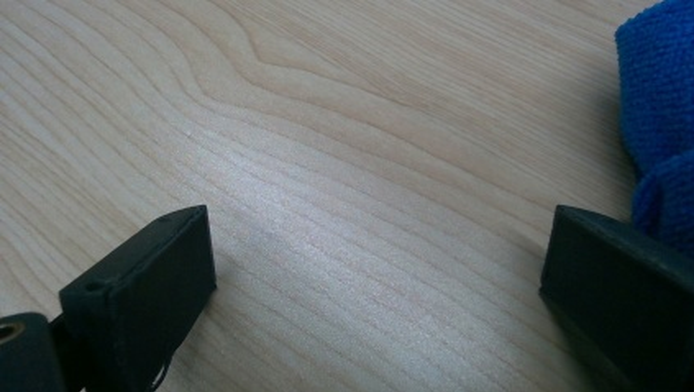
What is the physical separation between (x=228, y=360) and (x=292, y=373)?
0.054 feet

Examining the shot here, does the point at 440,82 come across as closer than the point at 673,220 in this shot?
No

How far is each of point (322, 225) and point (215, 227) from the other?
3.2 cm

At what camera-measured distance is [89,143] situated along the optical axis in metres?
0.119

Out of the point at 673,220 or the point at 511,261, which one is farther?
the point at 511,261

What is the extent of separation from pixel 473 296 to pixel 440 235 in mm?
19

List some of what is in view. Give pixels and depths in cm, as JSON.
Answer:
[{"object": "blue cloth", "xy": [662, 123], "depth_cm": 9.2}]

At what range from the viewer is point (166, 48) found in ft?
0.459

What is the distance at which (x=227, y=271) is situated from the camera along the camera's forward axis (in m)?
0.099

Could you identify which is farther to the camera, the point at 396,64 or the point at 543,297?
the point at 396,64

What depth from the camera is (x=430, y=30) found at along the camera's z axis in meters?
0.144

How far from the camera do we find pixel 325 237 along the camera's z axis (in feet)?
0.340

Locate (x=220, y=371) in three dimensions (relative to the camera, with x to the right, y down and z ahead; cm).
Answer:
(-3.1, 4.3, 8.8)

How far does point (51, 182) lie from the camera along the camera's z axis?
112 mm

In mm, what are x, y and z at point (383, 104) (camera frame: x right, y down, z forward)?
(13, -32, 126)

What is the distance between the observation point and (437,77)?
13.2 cm

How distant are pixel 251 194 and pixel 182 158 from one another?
28 mm

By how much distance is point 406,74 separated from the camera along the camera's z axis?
132 millimetres
